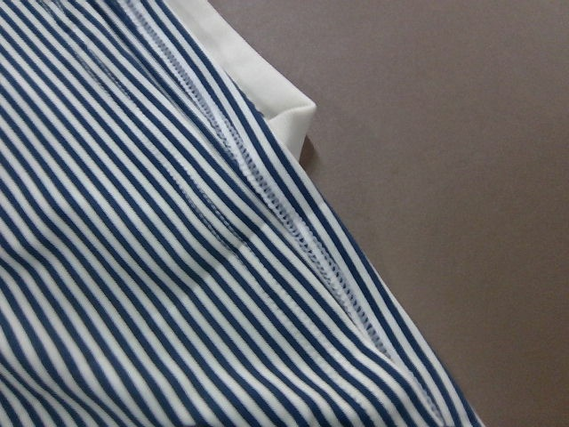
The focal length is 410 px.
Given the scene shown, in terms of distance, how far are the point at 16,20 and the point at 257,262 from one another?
18.1 cm

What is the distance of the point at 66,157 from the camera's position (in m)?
0.182

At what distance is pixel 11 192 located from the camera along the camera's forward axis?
0.177 m

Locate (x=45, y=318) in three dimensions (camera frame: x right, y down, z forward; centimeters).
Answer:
(-9.3, 4.1, 15.9)

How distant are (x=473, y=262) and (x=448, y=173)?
0.139 ft

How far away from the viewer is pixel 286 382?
0.151 meters

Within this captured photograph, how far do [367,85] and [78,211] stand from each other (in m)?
0.146

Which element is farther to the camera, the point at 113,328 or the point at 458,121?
the point at 458,121

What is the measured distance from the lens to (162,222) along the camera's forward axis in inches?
6.82

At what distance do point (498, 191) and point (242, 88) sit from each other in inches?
5.03

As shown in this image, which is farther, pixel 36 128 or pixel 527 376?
pixel 36 128

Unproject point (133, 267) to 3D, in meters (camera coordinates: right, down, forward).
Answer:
(-0.062, 0.023, 0.168)

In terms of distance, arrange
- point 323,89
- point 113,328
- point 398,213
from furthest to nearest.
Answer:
point 323,89
point 398,213
point 113,328

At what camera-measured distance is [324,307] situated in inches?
6.38

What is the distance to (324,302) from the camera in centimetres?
16.3

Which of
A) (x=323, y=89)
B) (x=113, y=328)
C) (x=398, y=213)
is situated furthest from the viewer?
(x=323, y=89)

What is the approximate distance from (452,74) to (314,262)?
0.402ft

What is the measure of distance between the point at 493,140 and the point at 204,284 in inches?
5.85

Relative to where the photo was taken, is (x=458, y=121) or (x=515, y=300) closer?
(x=515, y=300)

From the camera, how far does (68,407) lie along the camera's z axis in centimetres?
15.0

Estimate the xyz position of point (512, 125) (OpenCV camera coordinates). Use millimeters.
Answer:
(109, -42, 198)

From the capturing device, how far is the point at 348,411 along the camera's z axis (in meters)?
0.145

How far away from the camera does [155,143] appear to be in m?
0.184
